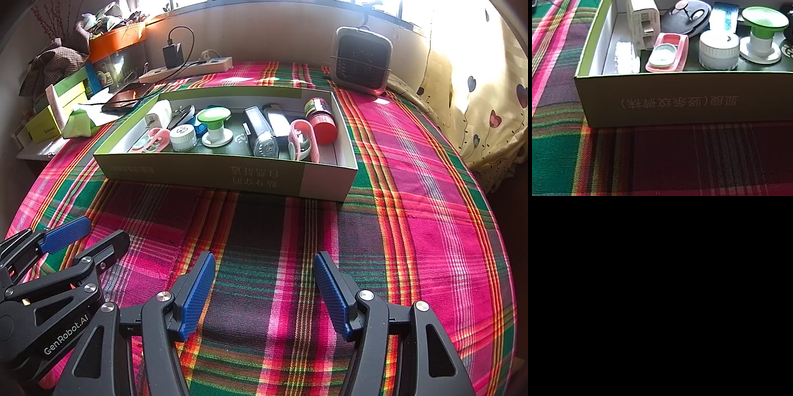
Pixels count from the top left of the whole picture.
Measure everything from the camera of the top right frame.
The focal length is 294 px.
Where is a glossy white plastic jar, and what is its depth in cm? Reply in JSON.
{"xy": [719, 50], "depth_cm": 17.6}
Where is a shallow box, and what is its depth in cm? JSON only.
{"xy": [751, 103], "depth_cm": 15.0}
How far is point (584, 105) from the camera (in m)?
0.145
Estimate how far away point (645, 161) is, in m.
0.148
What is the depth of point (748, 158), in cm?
14.9
